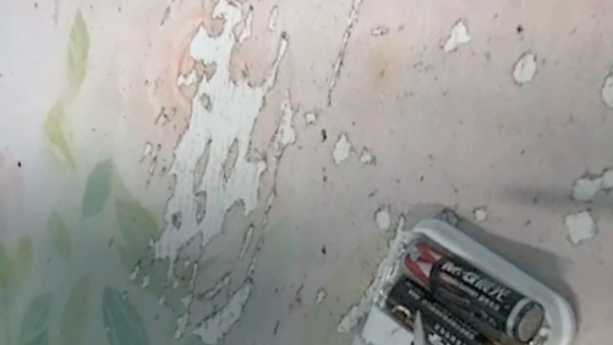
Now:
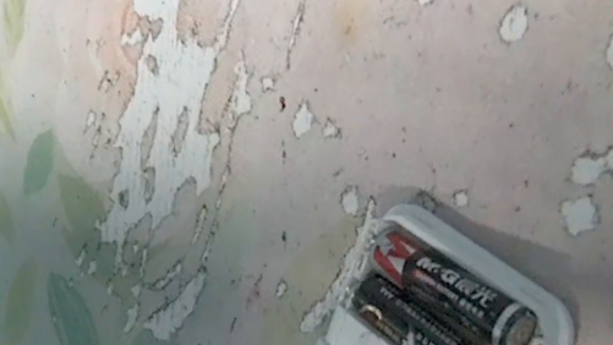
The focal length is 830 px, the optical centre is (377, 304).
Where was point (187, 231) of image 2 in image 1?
[235, 247]
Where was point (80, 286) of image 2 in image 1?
[133, 299]
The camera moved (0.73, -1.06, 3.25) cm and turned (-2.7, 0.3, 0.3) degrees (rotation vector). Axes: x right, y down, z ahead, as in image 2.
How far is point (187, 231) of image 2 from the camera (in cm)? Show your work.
In image 1: (235, 247)
Lens distortion: small
Corrected for the turn = (235, 247) rotated by (2.7, -0.3, -0.3) degrees = (229, 208)
Shift in x = 229 - 187 = 42 px
Pixels from centre = 229 - 377 = -148 px
Depth = (focal length * move right - pixels from centre * move ahead) / shift = (830 * 0.73 - (-148) * 3.25) / 42 = (605.9 - (-481)) / 42 = 1086.9 / 42 = 25.9 cm
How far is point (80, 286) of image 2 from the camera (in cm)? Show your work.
In image 1: (133, 299)
Lens distortion: small
Corrected for the turn = (133, 299) rotated by (2.7, -0.3, -0.3) degrees = (128, 261)
Shift in x = 128 - 80 = 48 px
Pixels from centre = 128 - 377 = -249 px
Depth = (focal length * move right - pixels from centre * move ahead) / shift = (830 * 0.73 - (-249) * 3.25) / 48 = (605.9 - (-809.25)) / 48 = 1415.15 / 48 = 29.5 cm
